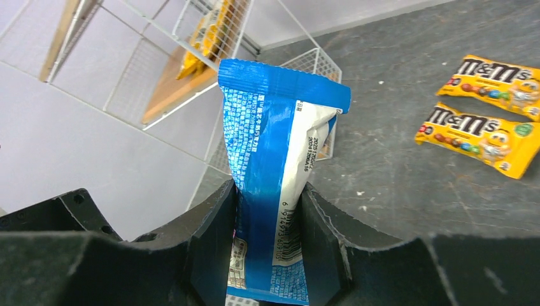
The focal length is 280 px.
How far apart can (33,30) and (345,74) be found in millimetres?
673

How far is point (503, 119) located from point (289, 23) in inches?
22.42

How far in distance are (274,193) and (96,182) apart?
2.416 feet

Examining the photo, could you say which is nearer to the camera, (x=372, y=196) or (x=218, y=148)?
(x=372, y=196)

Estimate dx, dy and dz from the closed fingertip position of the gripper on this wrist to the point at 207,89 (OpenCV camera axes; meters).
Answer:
(-0.083, -0.105, 0.229)

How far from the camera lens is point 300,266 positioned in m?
0.135

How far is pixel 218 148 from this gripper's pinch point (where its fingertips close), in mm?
675

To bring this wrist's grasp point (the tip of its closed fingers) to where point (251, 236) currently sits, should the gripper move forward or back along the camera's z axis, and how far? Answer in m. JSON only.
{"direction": "back", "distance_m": 0.020}

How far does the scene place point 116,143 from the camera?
0.721 meters

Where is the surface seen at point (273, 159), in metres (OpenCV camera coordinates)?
(0.002, 0.002, 0.118)

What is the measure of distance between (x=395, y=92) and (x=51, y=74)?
547 mm

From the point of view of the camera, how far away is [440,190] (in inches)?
13.59

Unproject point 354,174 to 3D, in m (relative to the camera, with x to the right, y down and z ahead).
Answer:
(0.138, 0.034, 0.444)

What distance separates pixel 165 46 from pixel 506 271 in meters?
0.843

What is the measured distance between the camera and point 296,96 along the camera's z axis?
11.3cm

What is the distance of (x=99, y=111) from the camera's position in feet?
2.256

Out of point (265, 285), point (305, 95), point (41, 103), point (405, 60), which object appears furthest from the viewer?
point (41, 103)

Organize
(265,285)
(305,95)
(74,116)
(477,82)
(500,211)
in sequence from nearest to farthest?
1. (305,95)
2. (265,285)
3. (500,211)
4. (477,82)
5. (74,116)

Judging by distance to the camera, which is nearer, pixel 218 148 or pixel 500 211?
pixel 500 211

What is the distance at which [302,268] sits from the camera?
13.5cm

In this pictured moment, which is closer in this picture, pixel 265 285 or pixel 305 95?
pixel 305 95

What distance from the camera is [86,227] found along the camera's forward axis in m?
0.204

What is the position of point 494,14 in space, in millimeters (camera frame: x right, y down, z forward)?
(321, -198, 389)

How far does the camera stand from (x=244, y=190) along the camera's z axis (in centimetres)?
12.4

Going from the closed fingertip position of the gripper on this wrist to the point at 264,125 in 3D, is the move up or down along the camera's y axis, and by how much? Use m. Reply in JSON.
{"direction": "up", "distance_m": 0.028}

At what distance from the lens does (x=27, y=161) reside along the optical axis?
614mm
